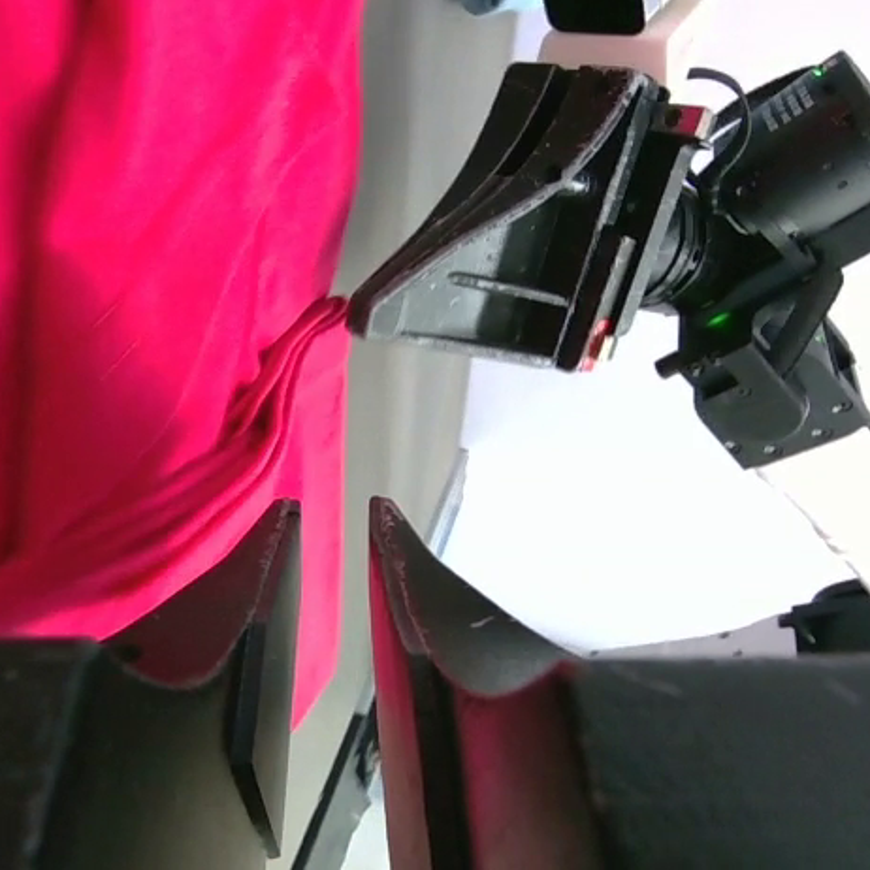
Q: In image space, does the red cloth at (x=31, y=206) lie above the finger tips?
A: Yes
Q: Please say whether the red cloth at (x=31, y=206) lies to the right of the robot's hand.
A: No
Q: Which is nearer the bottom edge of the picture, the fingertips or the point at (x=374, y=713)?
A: The point at (x=374, y=713)
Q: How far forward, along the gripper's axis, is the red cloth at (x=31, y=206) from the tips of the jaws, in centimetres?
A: 1.8 cm
